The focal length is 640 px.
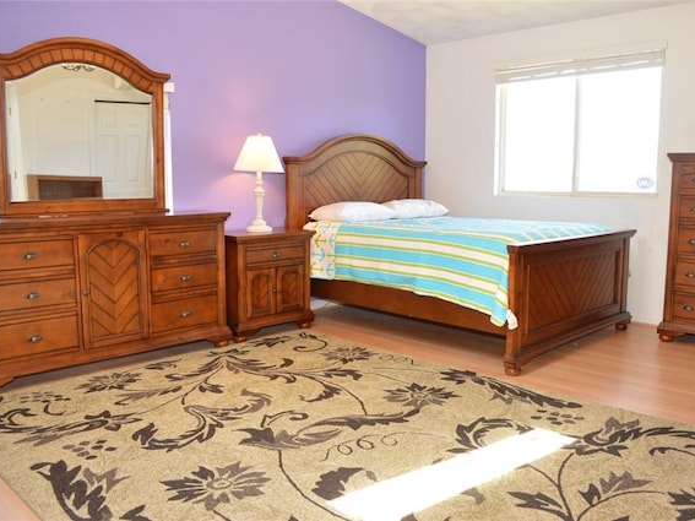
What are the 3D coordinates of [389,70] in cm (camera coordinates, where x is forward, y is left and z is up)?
(581, -38, 174)

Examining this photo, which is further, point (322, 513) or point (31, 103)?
point (31, 103)

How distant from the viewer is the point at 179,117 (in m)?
4.41

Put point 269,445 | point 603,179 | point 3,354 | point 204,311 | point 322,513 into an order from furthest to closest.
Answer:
point 603,179
point 204,311
point 3,354
point 269,445
point 322,513

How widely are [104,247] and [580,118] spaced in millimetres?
3803

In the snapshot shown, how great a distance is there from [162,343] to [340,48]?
2924 mm

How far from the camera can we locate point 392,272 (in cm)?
433

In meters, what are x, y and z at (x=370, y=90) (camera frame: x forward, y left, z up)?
(5.68, -0.21, 1.52)

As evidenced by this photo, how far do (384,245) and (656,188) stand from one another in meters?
2.17

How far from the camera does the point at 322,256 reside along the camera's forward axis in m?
4.83

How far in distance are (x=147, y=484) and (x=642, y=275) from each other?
3.99 meters

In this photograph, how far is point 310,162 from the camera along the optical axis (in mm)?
5150

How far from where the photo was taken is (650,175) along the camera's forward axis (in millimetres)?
4855

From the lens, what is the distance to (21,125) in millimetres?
3663

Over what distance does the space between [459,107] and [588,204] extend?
1.57 metres

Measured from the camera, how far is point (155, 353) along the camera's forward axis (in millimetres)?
4084

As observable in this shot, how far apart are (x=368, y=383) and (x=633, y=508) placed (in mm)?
1575

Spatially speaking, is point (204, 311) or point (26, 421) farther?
point (204, 311)

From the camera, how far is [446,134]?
6079 mm

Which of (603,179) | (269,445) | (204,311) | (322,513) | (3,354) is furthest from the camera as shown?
(603,179)

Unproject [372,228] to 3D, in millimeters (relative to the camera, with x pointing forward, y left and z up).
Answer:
(4579, -177, 229)

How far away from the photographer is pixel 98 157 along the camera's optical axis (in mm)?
3943

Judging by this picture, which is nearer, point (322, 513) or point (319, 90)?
point (322, 513)
